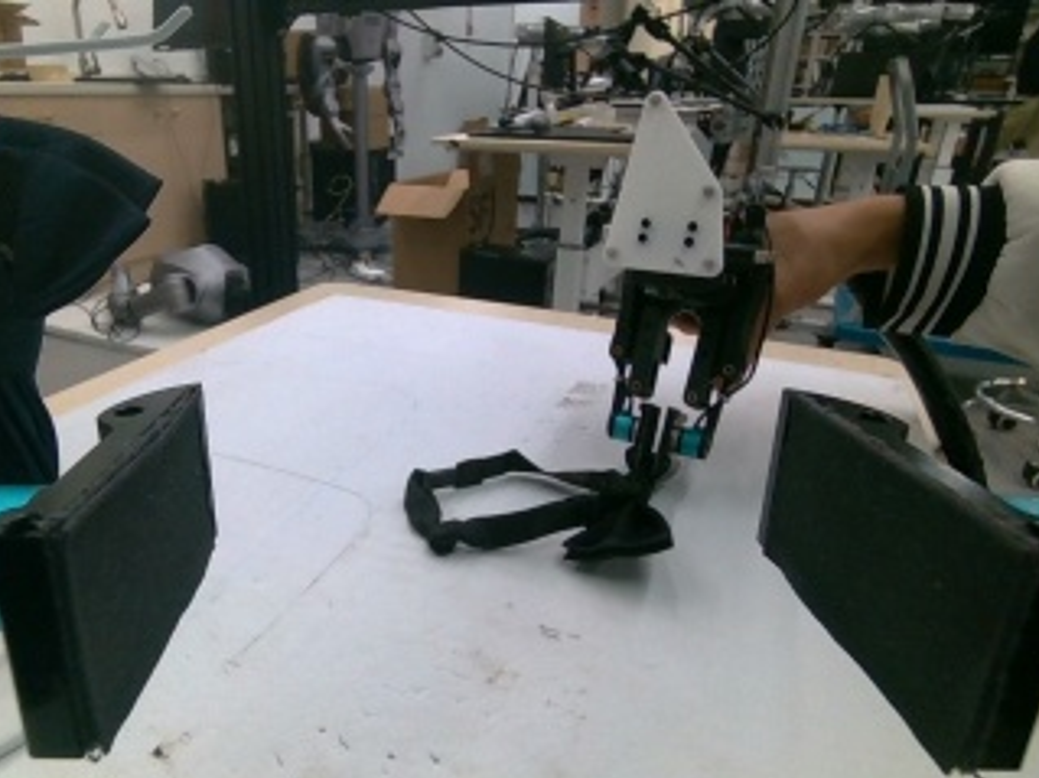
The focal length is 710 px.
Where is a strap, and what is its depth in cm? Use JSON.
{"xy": [626, 528], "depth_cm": 32.1}
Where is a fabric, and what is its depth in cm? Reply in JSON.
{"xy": [995, 284], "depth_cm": 36.4}
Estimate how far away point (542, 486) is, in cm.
38.0
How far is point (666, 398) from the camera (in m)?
0.490
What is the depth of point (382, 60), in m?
3.642
